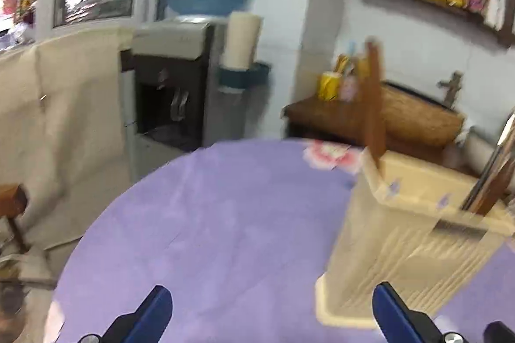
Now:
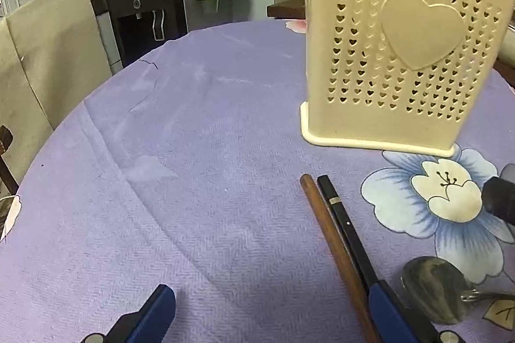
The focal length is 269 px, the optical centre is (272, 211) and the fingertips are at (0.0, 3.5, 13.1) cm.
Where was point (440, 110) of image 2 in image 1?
[426, 306]
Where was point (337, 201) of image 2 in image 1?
out of view
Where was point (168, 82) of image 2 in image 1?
[200, 220]
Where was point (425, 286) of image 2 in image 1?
out of view
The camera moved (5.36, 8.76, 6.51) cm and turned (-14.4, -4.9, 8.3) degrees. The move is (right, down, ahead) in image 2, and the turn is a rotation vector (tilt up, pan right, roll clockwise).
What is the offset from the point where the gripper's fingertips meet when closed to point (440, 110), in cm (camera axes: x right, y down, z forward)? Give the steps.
Same point in image 1: (426, 306)
Lens distortion: too large to triangulate
Estimated depth ≈ 15.8 cm
Right of the camera ≈ 12.2 cm
Down from the camera ≈ -7.4 cm
From the fingertips = (right, down, depth) - fingertips = (12.2, -7.4, 15.8) - (0.0, 3.5, 13.1) = (12.2, -10.9, 2.7) cm
Would closing now pinch that exact spot? no
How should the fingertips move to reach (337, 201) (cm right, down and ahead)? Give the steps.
Same point in image 1: out of view, so can't triangulate
Estimated depth ≈ 15.5 cm
Right of the camera = (x - centre x) · depth / focal length = (337 - 272) · 15.5 / 269 = 3.7 cm
Down from the camera = (y - centre y) · depth / focal length = (201 - 211) · 15.5 / 269 = -0.6 cm
From the fingertips = (right, down, depth) - fingertips = (3.7, -0.6, 15.5) - (0.0, 3.5, 13.1) = (3.7, -4.1, 2.4) cm
Would closing now pinch that exact spot? no
